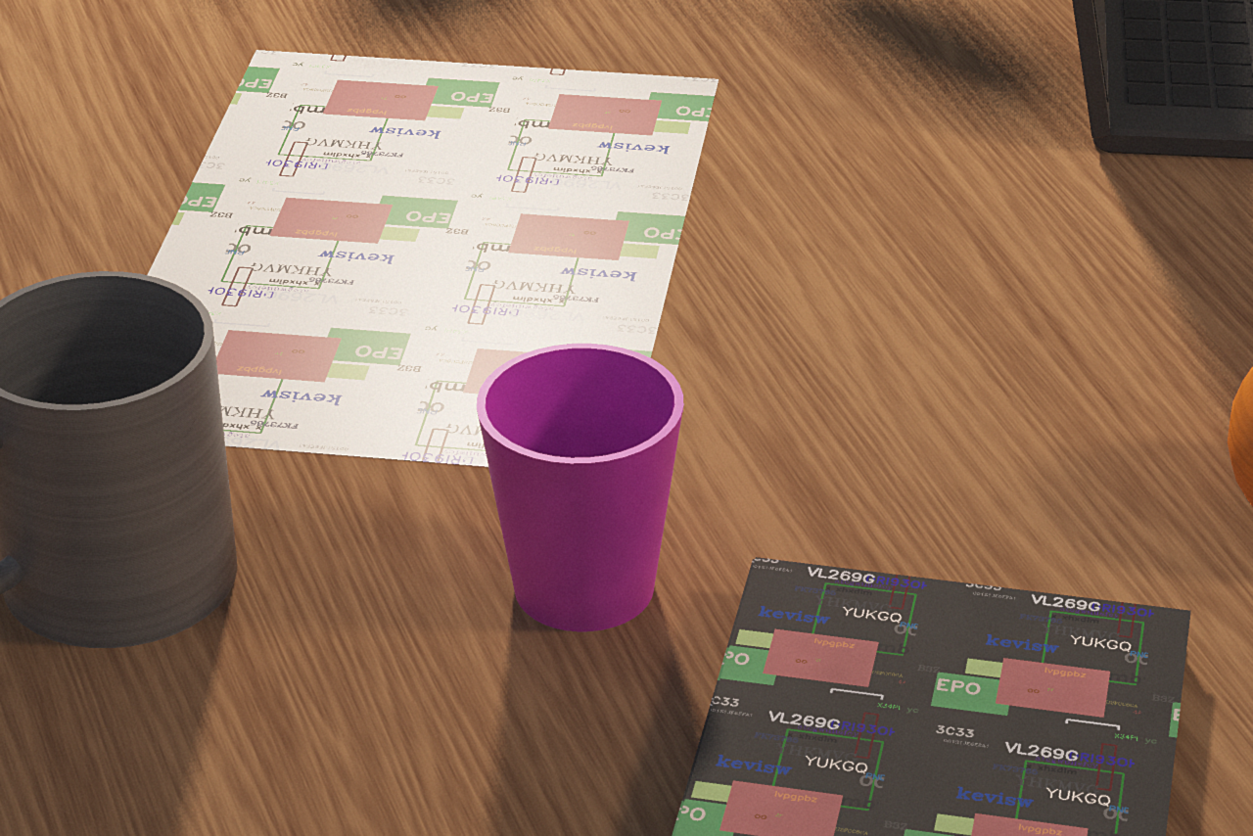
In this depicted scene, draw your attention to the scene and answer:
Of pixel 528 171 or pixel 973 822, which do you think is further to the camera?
pixel 528 171

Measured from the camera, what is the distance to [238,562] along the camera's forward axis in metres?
1.155

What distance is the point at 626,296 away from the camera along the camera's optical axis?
1.292m

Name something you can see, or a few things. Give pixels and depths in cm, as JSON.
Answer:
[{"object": "cup", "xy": [581, 506], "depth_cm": 107.9}]

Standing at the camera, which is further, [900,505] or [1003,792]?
[900,505]

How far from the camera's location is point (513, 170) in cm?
137.0

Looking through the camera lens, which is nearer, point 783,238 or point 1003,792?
point 1003,792

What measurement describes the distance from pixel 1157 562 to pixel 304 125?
451 millimetres

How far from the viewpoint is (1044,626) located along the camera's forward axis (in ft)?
3.588

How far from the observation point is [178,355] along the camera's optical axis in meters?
1.132

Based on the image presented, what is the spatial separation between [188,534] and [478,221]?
10.91 inches

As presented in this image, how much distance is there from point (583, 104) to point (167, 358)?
33.4 cm

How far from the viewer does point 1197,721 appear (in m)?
1.079

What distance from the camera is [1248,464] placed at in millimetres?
1131

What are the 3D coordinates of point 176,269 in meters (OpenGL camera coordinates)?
(-0.182, 0.060, -1.311)

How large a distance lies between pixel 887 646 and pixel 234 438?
277mm

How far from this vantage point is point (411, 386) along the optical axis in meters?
1.242

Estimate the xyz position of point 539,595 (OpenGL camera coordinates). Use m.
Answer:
(-0.030, -0.061, -1.115)
